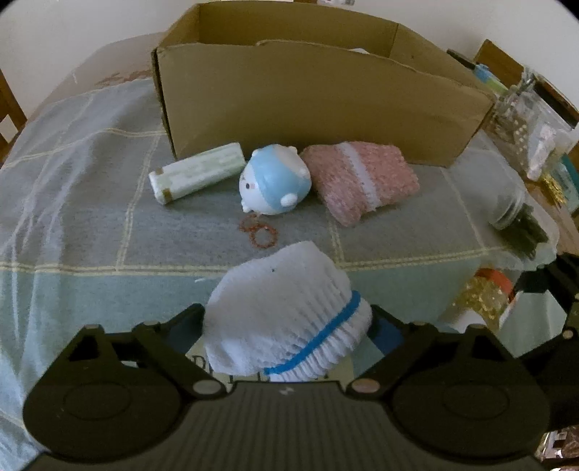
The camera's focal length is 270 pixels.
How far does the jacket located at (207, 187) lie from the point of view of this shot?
I'd need a view that shows the jacket, and this one doesn't.
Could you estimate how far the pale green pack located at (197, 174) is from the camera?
159 millimeters
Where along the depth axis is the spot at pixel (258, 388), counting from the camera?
60 millimeters
